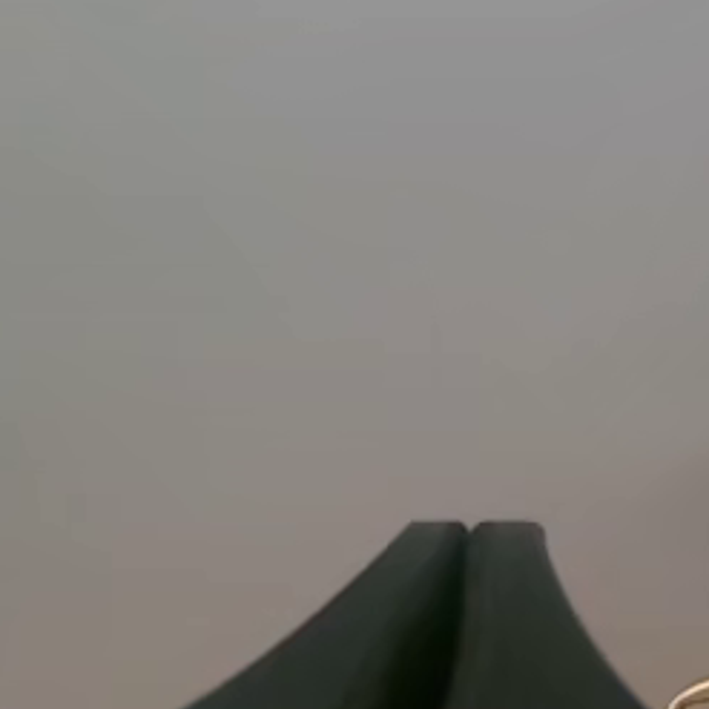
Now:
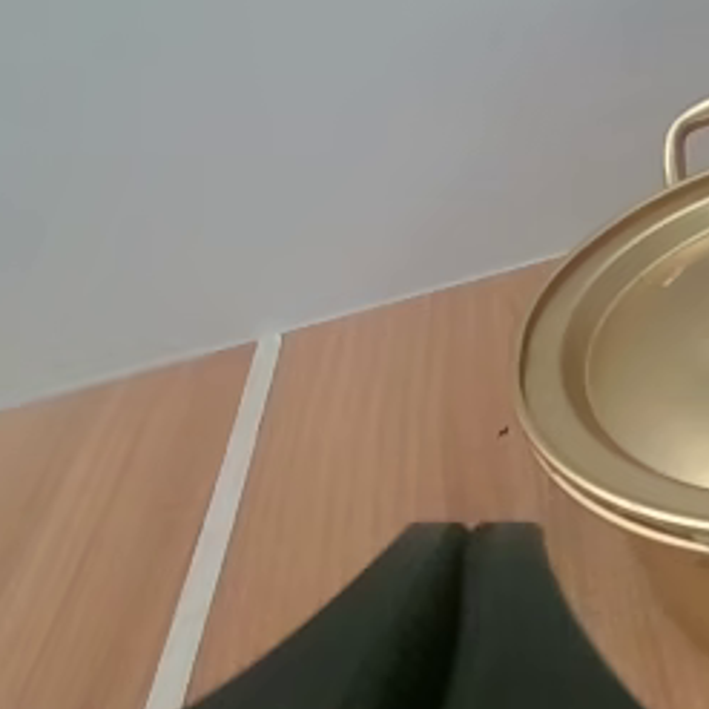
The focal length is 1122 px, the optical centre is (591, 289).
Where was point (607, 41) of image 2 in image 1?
[618, 572]
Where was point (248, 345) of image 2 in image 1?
out of view
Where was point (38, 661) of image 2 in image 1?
out of view
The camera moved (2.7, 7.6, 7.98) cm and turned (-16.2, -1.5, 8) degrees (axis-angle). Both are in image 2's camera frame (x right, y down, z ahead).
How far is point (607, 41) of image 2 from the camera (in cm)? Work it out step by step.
Match in image 1: (618, 572)
Lens distortion: small
Without the rotation = (618, 572) rotated by (16.2, 1.5, -8) degrees = (663, 242)
Shift in y = 242 - 41 = 201 px
Pixels from centre = 242 - 289 = -47 px
Depth = (focal length * move down - pixels from centre * move ahead) / shift = (1122 * 7.6 - (-47) * 7.98) / 201 = (8527.2 - (-375.06)) / 201 = 8902.26 / 201 = 44.3 cm
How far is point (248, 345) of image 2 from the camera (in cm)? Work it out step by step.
Match in image 1: out of view, so can't triangulate
Estimated depth ~ 48.9 cm
